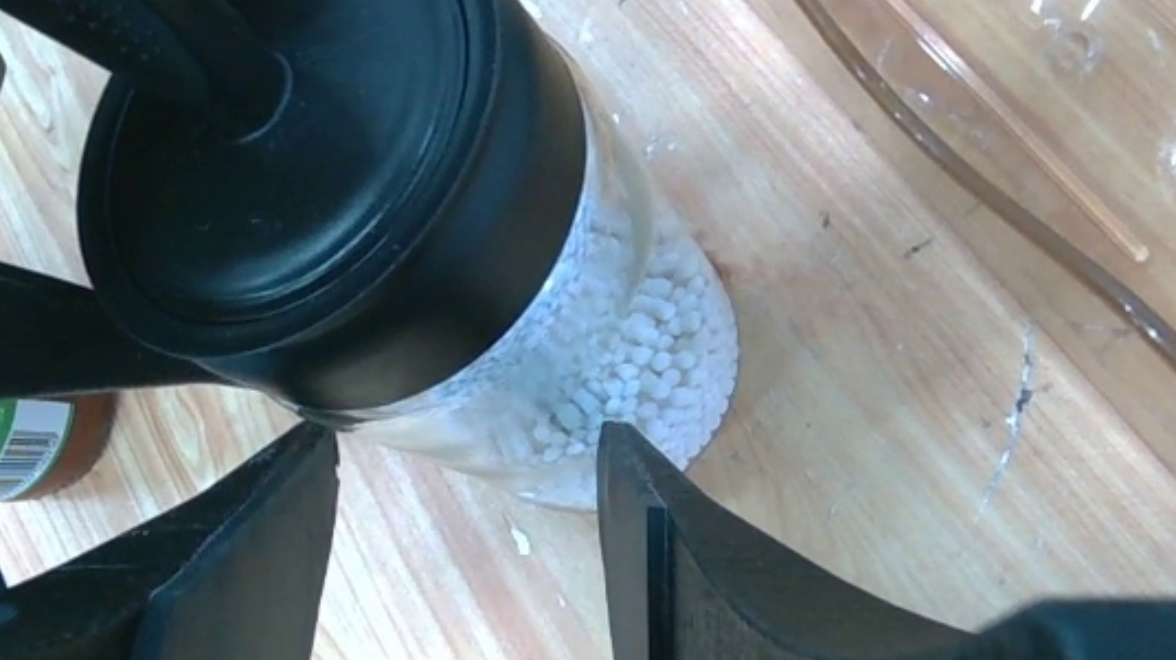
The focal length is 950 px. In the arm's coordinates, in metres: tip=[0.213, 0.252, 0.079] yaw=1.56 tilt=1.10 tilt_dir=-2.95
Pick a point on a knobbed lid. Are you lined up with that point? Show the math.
Knobbed lid: pixel (325, 251)
Where the gripper would land if it went straight down: (462, 444)
Offset right in the picture ≈ 0.007 m (measured in the arm's xy plane; from this camera angle, the point appears left of the landing spot)
Offset up in the picture ≈ 0.017 m
Picture right, in the arm's axes = (cos(yaw), sin(yaw)) = (cos(1.56), sin(1.56)) = (0.011, 1.000)
Picture up, in the arm's axes = (-sin(yaw), cos(yaw)) = (-1.000, 0.011)
Move = offset right * picture right + offset up * picture up = 0.007 * (0.011, 1.000) + 0.017 * (-1.000, 0.011) = (-0.017, 0.007) m
Goal = tip + move = (0.213, 0.252) + (-0.017, 0.007) = (0.196, 0.259) m
Length of the move = sqrt((-0.017)^2 + 0.007^2) = 0.018 m
Lined up (within 0.02 m)? 0.018 < 0.02, so yes
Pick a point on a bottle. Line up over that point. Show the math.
Bottle: pixel (7, 448)
Where the gripper would land if it went straight down: (462, 444)
Offset right in the picture ≈ -0.133 m
Offset up in the picture ≈ 0.003 m
Picture right, in the arm's axes = (cos(yaw), sin(yaw)) = (cos(1.56), sin(1.56)) = (0.011, 1.000)
Picture up, in the arm's axes = (-sin(yaw), cos(yaw)) = (-1.000, 0.011)
Move = offset right * picture right + offset up * picture up = -0.133 * (0.011, 1.000) + 0.003 * (-1.000, 0.011) = (-0.004, -0.133) m
Goal = tip + move = (0.213, 0.252) + (-0.004, -0.133) = (0.209, 0.119) m
Length of the move = sqrt((-0.004)^2 + (-0.133)^2) = 0.133 m
Lined up before the move (within 0.02 m)? 0.133 >= 0.02, so no
